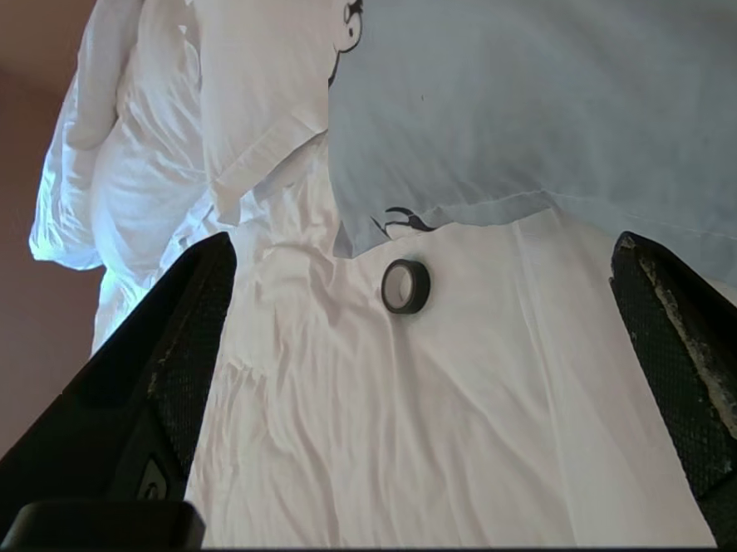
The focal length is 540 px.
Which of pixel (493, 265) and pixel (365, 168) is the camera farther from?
Pixel (493, 265).

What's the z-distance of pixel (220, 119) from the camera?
Approximately 0.795m.

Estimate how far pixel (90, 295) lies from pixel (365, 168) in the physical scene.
Approximately 2.574m.

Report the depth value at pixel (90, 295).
Approximately 2.546m.

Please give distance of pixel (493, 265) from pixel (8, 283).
Approximately 2.501m.

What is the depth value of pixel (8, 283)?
Approximately 2.347m.

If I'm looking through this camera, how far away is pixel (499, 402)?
Approximately 0.427m.

